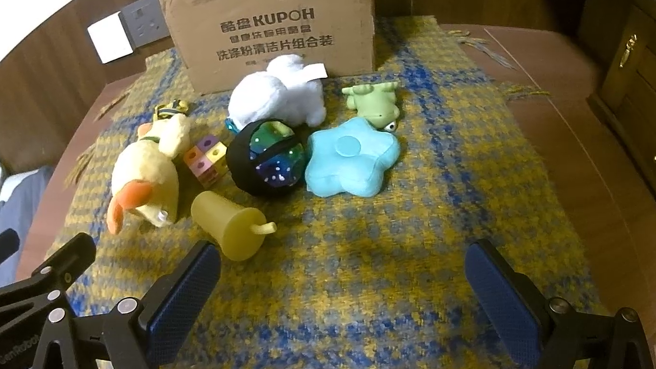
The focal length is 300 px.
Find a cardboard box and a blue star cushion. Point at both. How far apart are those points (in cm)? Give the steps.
Cardboard box: pixel (235, 12), depth ≈ 27.0 cm
Blue star cushion: pixel (352, 155), depth ≈ 23.3 cm
Difference across the image ≈ 19.3 cm
Depth difference = 27.0 - 23.3 = 3.7 cm
Total distance = sqrt(difference across the image^2 + depth difference^2) = sqrt(19.3^2 + 3.7^2) = 19.7 cm
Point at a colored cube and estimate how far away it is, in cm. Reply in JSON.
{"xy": [206, 158], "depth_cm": 25.4}
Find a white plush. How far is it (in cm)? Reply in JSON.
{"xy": [278, 90], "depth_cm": 20.8}
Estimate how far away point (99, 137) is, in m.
0.312
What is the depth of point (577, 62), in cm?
38.0
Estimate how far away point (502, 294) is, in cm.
7.2
